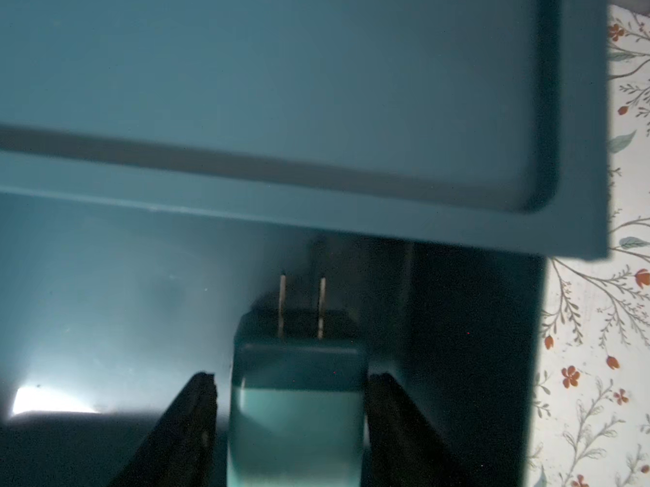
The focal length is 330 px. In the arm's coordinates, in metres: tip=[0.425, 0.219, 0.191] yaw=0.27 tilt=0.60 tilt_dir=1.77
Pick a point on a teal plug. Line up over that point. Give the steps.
Teal plug: at (296, 412)
Where the gripper would land: (300, 391)
Gap right in the picture ≈ -0.002 m
Gap up in the picture ≈ -0.003 m
Picture right, in the arm's axes = (cos(yaw), sin(yaw)) = (cos(0.27), sin(0.27)) = (0.964, 0.267)
Picture up, in the arm's axes = (-sin(yaw), cos(yaw)) = (-0.267, 0.964)
Move = gap right × picture right + gap up × picture up = -0.002 × (0.964, 0.267) + (-0.003) × (-0.267, 0.964) = (-0.001, -0.003) m
Goal = tip + move = (0.425, 0.219) + (-0.001, -0.003) = (0.424, 0.216) m
Distance to move = √((-0.001)² + (-0.003)²) = 0.003 m
Lined up before moving (within 0.02 m)? 0.003 < 0.02, so yes
